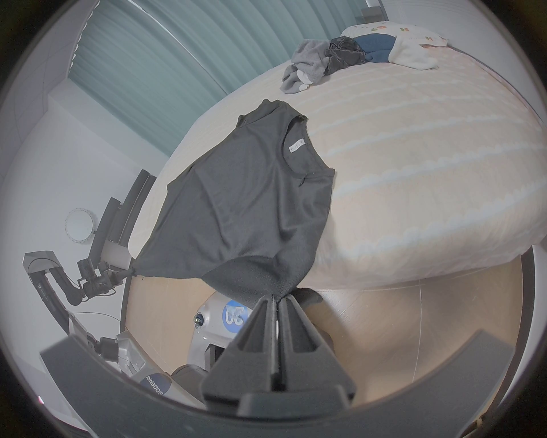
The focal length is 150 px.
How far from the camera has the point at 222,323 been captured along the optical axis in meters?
0.356

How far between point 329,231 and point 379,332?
1.579 ft

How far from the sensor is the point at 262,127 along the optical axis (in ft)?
1.092

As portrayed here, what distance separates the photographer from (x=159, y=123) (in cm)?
169.7

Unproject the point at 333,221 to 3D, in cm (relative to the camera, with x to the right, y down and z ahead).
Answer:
(7.1, 0.2, 16.7)

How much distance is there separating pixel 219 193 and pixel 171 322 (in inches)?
48.00

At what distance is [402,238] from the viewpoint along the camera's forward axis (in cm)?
12.4

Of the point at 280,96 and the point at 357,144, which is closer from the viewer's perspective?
the point at 357,144

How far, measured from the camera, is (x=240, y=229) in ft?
0.703

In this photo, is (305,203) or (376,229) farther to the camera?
(305,203)

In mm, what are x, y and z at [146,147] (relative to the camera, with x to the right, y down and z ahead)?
(-2301, -1306, 1992)

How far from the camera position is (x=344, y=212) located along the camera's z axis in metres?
0.162

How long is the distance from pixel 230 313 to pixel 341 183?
1.353ft

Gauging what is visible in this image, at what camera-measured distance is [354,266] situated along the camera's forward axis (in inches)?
6.18

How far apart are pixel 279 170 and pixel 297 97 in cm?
30.9

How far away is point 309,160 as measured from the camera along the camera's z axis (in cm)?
22.0

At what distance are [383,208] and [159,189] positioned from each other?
0.965 metres

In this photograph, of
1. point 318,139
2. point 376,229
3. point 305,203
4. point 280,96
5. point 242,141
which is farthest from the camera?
point 280,96

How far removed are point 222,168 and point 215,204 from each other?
0.106 m

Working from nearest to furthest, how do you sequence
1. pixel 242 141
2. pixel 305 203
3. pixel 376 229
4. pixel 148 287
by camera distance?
pixel 376 229
pixel 305 203
pixel 242 141
pixel 148 287

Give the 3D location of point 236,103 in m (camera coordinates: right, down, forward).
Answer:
(-0.215, -0.675, 0.709)

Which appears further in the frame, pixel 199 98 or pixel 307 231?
pixel 199 98

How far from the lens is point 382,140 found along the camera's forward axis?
17.0 centimetres
